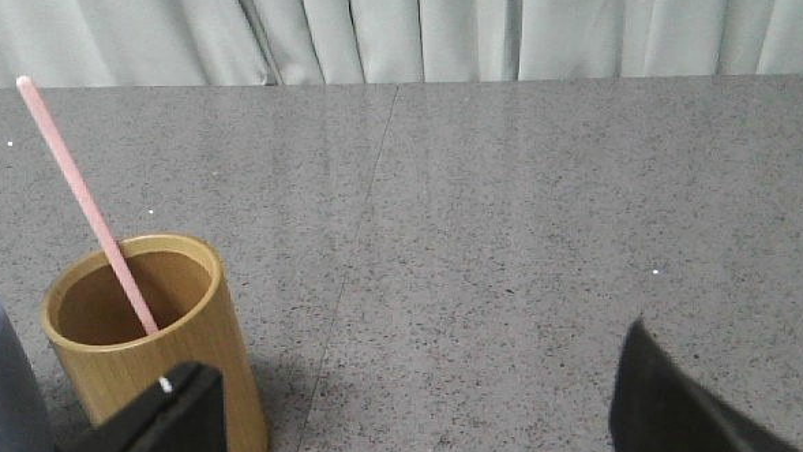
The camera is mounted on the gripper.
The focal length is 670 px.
TCP approach distance the bamboo cup at column 107, row 352: 14.6 cm
the pale pink chopstick L/R of the fingertips: left
up-down alignment to the pale pink chopstick, tool frame: 1.8 cm up
the bamboo cup at column 107, row 352 horizontal side vs hand: left
